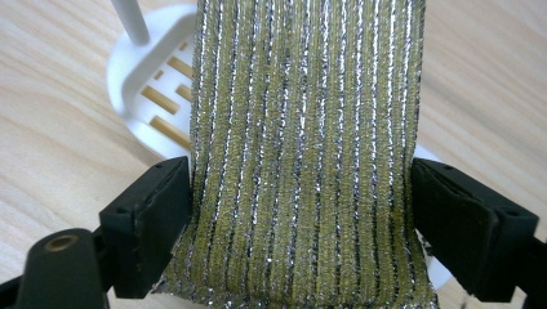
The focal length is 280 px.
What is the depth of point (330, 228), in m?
0.084
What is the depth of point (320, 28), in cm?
9.0
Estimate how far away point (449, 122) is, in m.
0.165
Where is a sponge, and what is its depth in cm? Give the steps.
Pixel: (298, 240)
Edge pixels: (192, 153), (412, 153)
Span in the image = 412 - 192 = 220 px
Actual span ~ 6.9 cm
Distance from the camera = focal length * actual span / span in the image = 280 * 6.9 / 220 = 8.8 cm
